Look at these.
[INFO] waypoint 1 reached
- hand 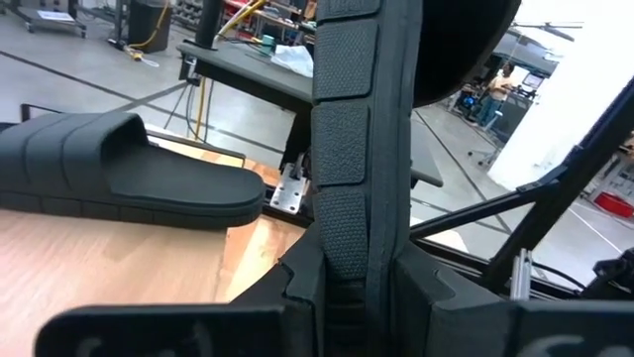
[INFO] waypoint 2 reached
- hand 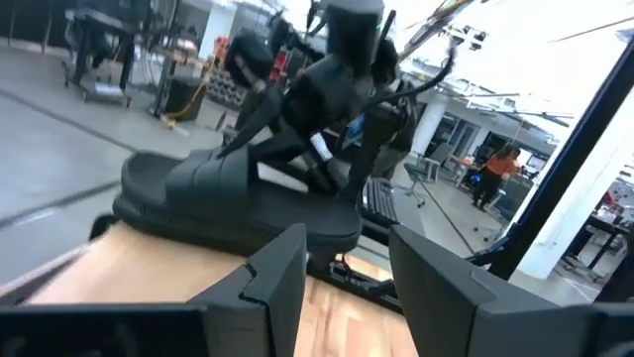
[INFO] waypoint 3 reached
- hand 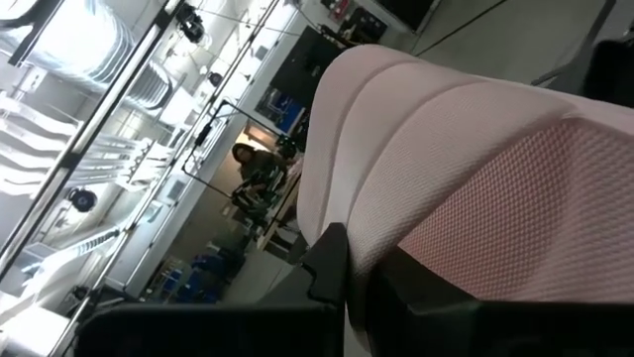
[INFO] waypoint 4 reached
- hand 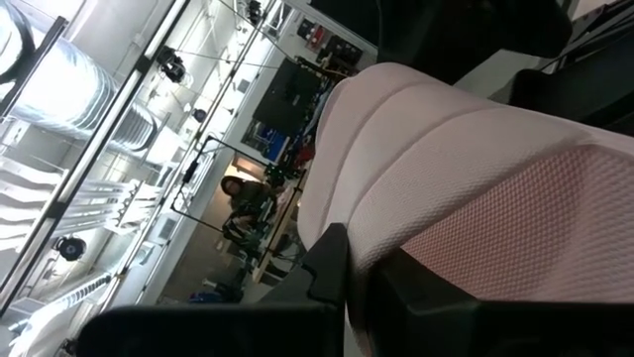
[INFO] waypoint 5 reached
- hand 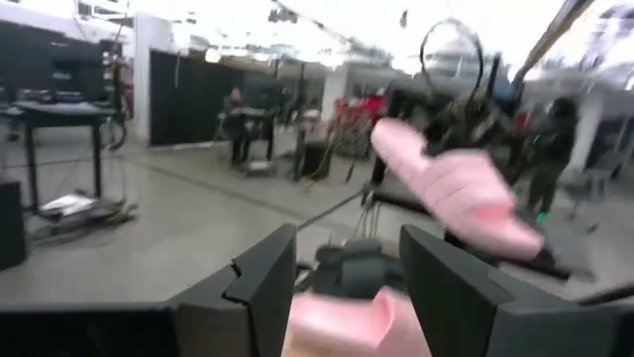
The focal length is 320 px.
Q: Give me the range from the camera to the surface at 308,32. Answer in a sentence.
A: The surface at 308,32 is at a depth of 4327 millimetres.
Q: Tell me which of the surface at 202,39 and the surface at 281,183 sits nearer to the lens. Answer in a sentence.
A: When the surface at 202,39 and the surface at 281,183 are compared by distance to the camera, the closer is the surface at 281,183.
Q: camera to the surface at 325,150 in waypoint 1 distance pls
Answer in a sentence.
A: The surface at 325,150 in waypoint 1 appears at a camera distance of 86 millimetres.
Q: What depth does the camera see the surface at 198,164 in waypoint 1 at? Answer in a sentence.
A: The surface at 198,164 in waypoint 1 sits 300 millimetres from the camera.
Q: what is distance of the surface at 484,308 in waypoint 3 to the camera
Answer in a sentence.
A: The distance between the lens and the surface at 484,308 in waypoint 3 is 35 millimetres.
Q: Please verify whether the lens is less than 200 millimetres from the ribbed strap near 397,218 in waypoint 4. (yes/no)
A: yes
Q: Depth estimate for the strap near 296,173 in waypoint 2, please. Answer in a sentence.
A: The strap near 296,173 in waypoint 2 lies at roughly 371 millimetres from the camera.
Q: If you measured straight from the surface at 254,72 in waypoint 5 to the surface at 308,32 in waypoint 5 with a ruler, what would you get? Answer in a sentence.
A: From the surface at 254,72 in waypoint 5 to the surface at 308,32 in waypoint 5 it is 937 millimetres.
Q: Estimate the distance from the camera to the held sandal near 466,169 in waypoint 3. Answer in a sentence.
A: From the lens, the held sandal near 466,169 in waypoint 3 is about 69 millimetres away.
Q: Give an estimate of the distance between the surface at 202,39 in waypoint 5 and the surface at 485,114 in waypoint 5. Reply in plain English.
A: Straight-line distance, the surface at 202,39 in waypoint 5 to the surface at 485,114 in waypoint 5: 4915 millimetres.
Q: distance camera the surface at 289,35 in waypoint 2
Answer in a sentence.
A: Measured from the camera, the surface at 289,35 in waypoint 2 is 1077 millimetres away.
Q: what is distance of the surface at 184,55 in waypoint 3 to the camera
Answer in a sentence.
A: The estimated depth of the surface at 184,55 in waypoint 3 from the camera is 4280 millimetres.
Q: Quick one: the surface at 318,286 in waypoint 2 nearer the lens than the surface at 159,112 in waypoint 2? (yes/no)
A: yes
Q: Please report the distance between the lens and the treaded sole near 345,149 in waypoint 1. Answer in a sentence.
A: The scene depth at the treaded sole near 345,149 in waypoint 1 is 84 millimetres.
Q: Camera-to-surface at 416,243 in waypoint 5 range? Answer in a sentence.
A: The depth of the surface at 416,243 in waypoint 5 is 90 millimetres.
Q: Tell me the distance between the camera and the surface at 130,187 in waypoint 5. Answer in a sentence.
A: The camera sees the surface at 130,187 in waypoint 5 at a depth of 3291 millimetres.
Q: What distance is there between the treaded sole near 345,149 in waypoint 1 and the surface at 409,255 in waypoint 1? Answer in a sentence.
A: The direct distance between the treaded sole near 345,149 in waypoint 1 and the surface at 409,255 in waypoint 1 works out to 32 millimetres.
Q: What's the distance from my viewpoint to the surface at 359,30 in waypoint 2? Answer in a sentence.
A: Looking through the camera, the surface at 359,30 in waypoint 2 is about 315 millimetres away.
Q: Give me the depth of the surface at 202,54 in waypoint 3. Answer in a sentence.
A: The surface at 202,54 in waypoint 3 appears at a camera distance of 4520 millimetres.
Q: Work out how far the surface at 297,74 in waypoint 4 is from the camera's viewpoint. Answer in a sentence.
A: Seen from the camera, the surface at 297,74 in waypoint 4 lies at a depth of 3119 millimetres.
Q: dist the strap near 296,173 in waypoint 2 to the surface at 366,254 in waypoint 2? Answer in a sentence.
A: Measured in 3D, the distance from the strap near 296,173 in waypoint 2 to the surface at 366,254 in waypoint 2 is 641 millimetres.
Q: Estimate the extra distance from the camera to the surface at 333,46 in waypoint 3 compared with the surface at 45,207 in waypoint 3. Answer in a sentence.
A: The depth offset of the surface at 333,46 in waypoint 3 relative to the surface at 45,207 in waypoint 3 is 711 millimetres.
